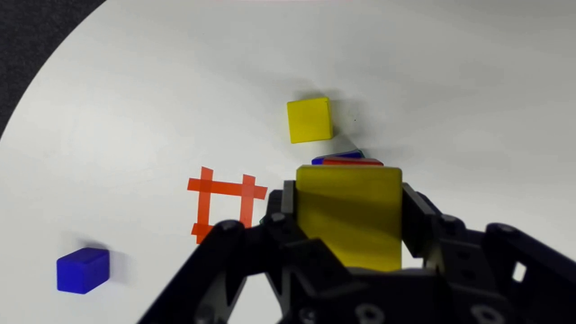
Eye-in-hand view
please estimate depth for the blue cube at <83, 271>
43.7 centimetres

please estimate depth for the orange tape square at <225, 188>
43.8 centimetres

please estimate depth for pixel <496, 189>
37.3 centimetres

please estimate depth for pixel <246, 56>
41.7 centimetres

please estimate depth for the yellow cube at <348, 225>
15.3 centimetres

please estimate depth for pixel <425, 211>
13.3 centimetres

